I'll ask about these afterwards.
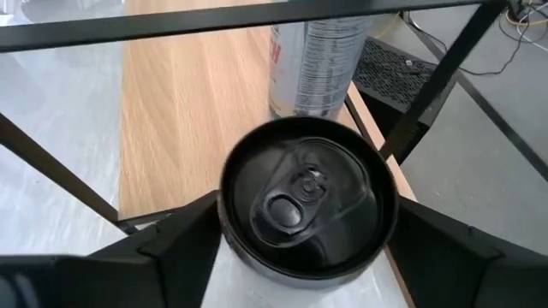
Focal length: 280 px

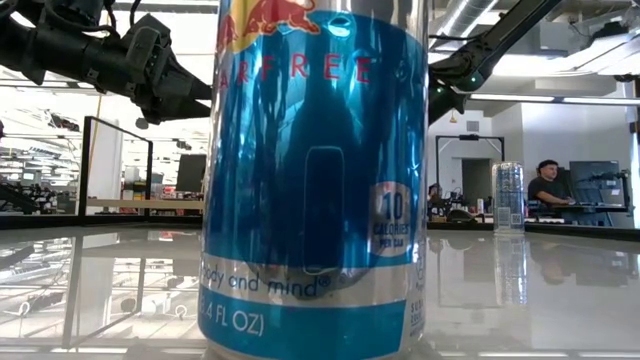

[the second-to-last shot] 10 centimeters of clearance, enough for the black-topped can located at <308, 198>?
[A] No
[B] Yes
B
